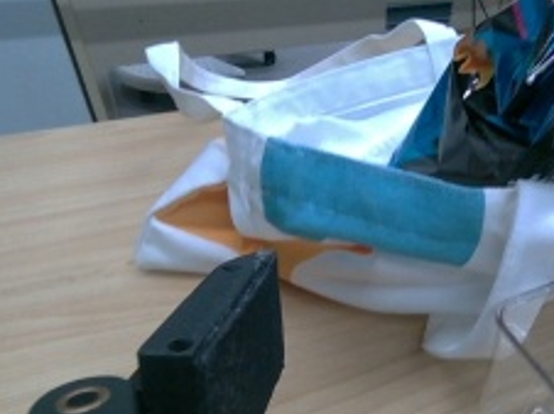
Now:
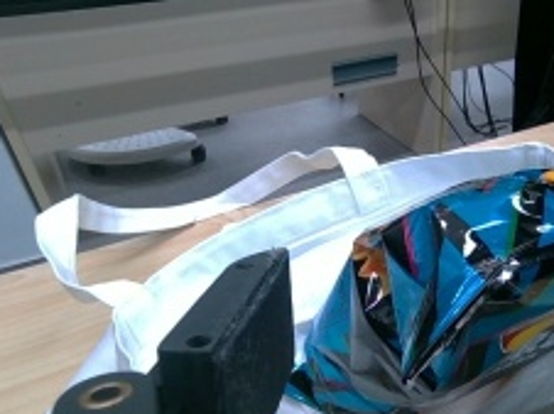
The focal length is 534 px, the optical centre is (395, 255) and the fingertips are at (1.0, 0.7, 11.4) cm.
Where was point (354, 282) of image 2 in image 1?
[452, 84]
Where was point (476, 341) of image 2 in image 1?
out of view
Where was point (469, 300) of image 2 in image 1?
out of view
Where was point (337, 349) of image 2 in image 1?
[426, 152]
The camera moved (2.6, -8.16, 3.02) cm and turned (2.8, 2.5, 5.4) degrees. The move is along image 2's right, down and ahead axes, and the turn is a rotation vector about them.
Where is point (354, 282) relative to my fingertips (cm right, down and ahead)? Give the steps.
In image 1: (452, 84)
Lens distortion: small
Without the rotation = (452, 84) rotated by (-2.8, -2.5, -5.4) degrees = (413, 109)
Parallax in y = 109 − 282 = -173 px
Pixels from centre = 109 − 255 = -146 px
Depth = (focal length × move down − pixels from centre × move ahead) / parallax = (534 × (-8.16) − (-146) × 3.02) / (-173) = (-4357.44 − (-440.92)) / (-173) = -3916.52 / (-173) = 22.6 cm
Right of the camera = (x − centre x) × depth / focal length = (354 − 395) × 22.6 / 534 = -1.7 cm
Down from the camera = (y − centre y) × depth / focal length = (282 − 255) × 22.6 / 534 = 1.1 cm
From the fingertips = (right, down, depth) − fingertips = (-1.7, 1.1, 22.6) − (1.0, 0.7, 11.4) = (-2.7, 0.4, 11.2) cm
If I closed now, would that point be between the fingertips? no
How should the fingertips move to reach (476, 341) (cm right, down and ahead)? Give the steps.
In image 1: out of view, so can't triangulate
Depth by eye ≈ 17.7 cm
Right of the camera = (x − centre x) × depth / focal length = (476 − 395) × 17.7 / 534 = 2.7 cm
Down from the camera = (y − centre y) × depth / focal length = (341 − 255) × 17.7 / 534 = 2.9 cm
From the fingertips = (right, down, depth) − fingertips = (2.7, 2.9, 17.7) − (1.0, 0.7, 11.4) = (1.7, 2.2, 6.3) cm
If I closed now, would that point be between the fingertips? no
